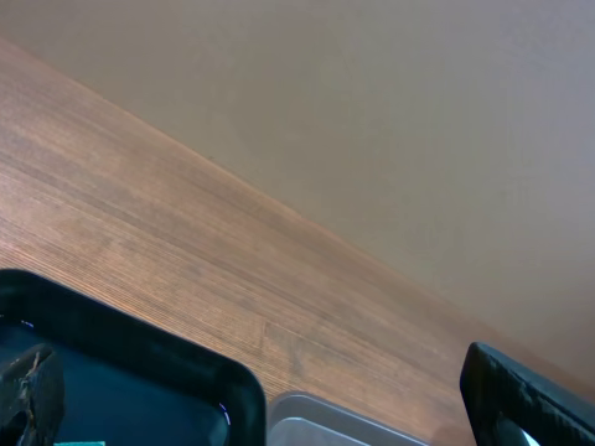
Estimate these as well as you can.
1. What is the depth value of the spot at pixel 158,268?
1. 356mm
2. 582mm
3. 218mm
1.
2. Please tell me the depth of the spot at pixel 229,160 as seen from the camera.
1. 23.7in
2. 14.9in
1.
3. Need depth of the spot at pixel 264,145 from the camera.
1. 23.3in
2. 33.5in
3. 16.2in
1.
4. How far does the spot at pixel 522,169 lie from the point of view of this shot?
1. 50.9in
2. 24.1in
2.
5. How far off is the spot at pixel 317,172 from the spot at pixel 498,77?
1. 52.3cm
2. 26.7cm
2.
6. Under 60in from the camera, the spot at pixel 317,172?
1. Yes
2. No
1.
